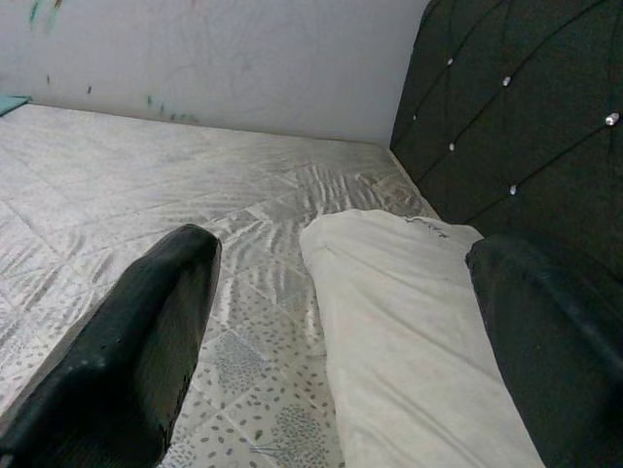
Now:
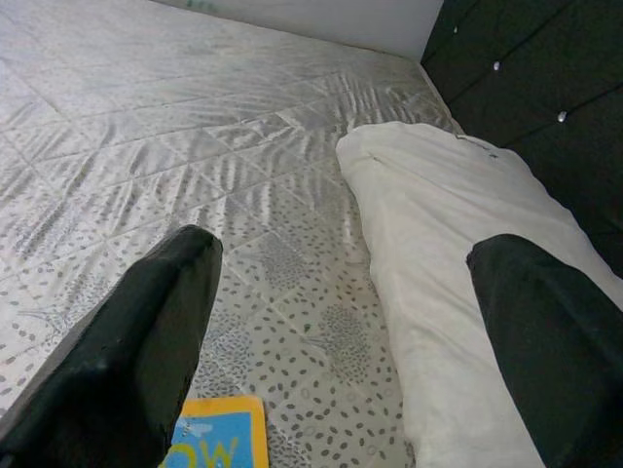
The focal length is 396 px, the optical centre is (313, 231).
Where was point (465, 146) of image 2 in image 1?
[416, 229]
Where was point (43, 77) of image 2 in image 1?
[24, 198]
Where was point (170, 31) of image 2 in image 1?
[151, 143]
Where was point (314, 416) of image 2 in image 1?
out of view
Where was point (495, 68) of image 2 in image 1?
[451, 149]
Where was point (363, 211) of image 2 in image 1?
[319, 301]
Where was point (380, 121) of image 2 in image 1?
[347, 207]
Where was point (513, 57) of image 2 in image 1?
[463, 138]
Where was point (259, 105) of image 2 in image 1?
[229, 203]
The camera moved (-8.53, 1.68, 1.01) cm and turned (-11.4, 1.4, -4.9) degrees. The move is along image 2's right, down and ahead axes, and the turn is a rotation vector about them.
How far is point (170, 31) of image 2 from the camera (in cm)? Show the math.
Same point in image 1: (151, 143)
Lens distortion: small
Corrected for the turn = (151, 143) rotated by (11.4, -1.4, 4.9) degrees = (140, 38)
Shift in x = 140 − 170 = -30 px
Pixels from centre = 140 − 313 = -173 px
Depth = (focal length × move right − pixels from centre × move ahead) / shift = (396 × (-8.53) − (-173) × 1.01) / (-30) = (-3377.88 − (-174.73)) / (-30) = -3203.15 / (-30) = 106.8 cm
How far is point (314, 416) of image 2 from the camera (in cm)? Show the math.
Same point in image 1: out of view, so can't triangulate
Estimated depth ≈ 41.7 cm
